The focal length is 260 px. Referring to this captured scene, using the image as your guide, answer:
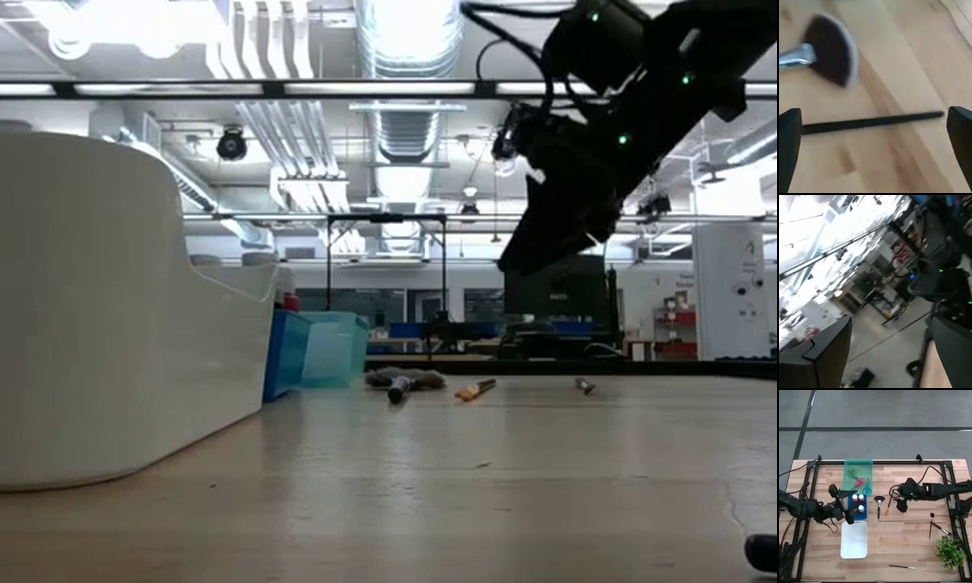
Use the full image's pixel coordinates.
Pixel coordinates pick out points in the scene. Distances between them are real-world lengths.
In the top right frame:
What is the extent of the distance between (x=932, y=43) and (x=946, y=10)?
43mm

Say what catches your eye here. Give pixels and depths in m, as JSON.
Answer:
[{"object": "thin brush", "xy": [874, 122], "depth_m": 0.211}]

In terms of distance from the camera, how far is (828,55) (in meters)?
0.222

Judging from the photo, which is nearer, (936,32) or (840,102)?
(840,102)

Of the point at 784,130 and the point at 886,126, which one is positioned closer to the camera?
the point at 784,130

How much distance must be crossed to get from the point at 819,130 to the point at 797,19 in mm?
108

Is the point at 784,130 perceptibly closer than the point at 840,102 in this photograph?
Yes

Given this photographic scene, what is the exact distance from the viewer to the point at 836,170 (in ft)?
0.646

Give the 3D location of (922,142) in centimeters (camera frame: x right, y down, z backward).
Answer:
(3.6, 3.5, -21.2)

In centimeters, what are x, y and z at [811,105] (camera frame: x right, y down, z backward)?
(-5.2, 0.7, -21.1)

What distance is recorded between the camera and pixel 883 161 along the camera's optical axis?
0.203m

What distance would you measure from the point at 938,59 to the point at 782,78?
138 millimetres

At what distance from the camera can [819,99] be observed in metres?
0.214

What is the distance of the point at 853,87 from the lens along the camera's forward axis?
0.221m

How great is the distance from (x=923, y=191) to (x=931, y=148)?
32 mm

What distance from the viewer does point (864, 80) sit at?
0.225 m

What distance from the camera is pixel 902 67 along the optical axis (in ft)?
0.766

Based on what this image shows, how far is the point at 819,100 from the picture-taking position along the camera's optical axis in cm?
21.4
